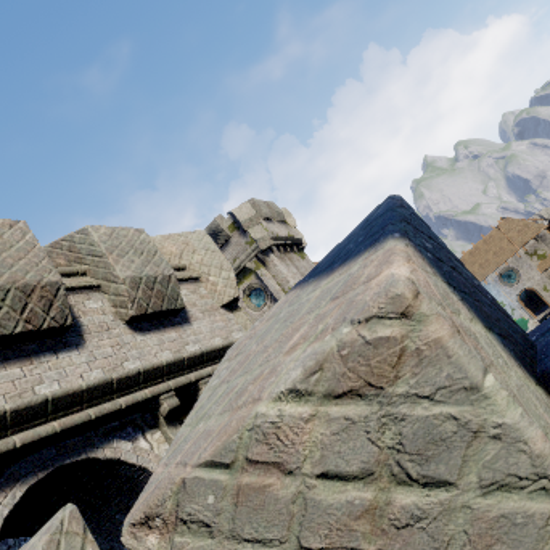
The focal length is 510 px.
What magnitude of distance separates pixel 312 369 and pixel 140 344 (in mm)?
7558

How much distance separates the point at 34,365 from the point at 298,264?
32.5m

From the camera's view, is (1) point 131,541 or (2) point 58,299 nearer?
(1) point 131,541

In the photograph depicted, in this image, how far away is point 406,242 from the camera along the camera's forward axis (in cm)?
177

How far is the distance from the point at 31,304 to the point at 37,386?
1.07 metres

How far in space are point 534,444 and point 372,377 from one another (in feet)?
1.40

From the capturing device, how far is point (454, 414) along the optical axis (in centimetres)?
130

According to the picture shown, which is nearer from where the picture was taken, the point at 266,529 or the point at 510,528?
the point at 510,528

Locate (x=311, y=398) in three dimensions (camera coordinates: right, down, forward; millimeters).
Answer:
(110, 348, 1495)

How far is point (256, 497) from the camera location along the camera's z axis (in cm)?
160

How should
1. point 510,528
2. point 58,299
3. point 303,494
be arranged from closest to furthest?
point 510,528
point 303,494
point 58,299

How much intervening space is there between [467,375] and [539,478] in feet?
0.93

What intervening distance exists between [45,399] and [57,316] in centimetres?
119

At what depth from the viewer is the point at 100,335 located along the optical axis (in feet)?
26.9

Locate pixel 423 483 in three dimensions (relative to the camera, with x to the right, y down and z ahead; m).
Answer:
(0.39, 0.54, 1.35)

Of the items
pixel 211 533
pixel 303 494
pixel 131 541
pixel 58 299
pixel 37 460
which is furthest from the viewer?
pixel 58 299

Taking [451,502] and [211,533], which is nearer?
[451,502]

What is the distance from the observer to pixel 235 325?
36.3 ft

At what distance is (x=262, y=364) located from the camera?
6.53 ft

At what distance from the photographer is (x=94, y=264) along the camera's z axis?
8960 mm

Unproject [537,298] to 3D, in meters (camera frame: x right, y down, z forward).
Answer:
(27.90, 2.41, 52.39)

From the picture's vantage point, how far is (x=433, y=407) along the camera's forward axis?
4.36 ft

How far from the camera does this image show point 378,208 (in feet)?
8.28
